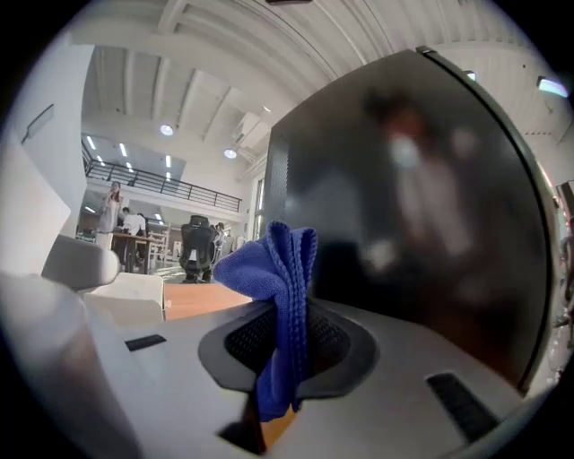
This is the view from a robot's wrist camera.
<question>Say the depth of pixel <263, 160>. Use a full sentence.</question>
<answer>By my estimate, pixel <263, 160> is 5.74m from the camera.</answer>
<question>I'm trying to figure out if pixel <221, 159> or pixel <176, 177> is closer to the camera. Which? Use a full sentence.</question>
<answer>Between pixel <221, 159> and pixel <176, 177>, the one more in the foreground is pixel <176, 177>.</answer>
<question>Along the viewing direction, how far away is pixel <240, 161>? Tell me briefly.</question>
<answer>The camera is separated from pixel <240, 161> by 6.76m.</answer>
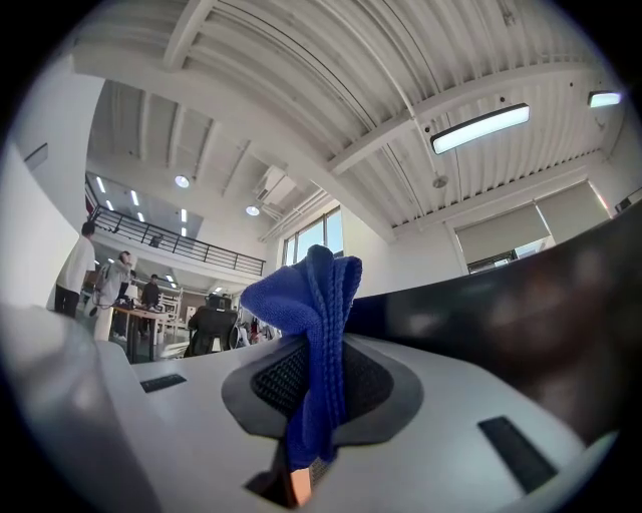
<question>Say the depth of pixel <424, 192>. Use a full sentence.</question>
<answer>By my estimate, pixel <424, 192> is 2.06m from the camera.</answer>
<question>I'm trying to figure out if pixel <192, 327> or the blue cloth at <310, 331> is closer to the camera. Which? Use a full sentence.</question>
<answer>Between pixel <192, 327> and the blue cloth at <310, 331>, the one more in the foreground is the blue cloth at <310, 331>.</answer>
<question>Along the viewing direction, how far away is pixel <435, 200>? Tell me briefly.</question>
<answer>The camera is separated from pixel <435, 200> by 2.20m.</answer>
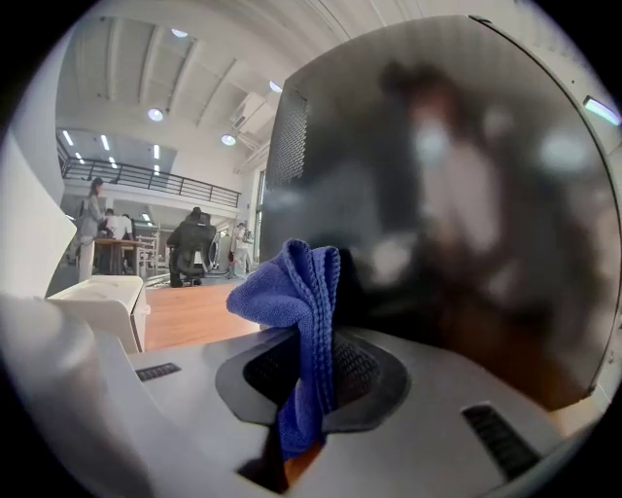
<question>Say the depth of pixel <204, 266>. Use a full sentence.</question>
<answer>By my estimate, pixel <204, 266> is 1.82m from the camera.</answer>
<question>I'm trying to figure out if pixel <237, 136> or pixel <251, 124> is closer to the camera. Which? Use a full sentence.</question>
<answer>Between pixel <237, 136> and pixel <251, 124>, the one more in the foreground is pixel <251, 124>.</answer>
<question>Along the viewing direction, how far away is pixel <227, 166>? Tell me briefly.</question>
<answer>The camera is separated from pixel <227, 166> by 5.58m.</answer>
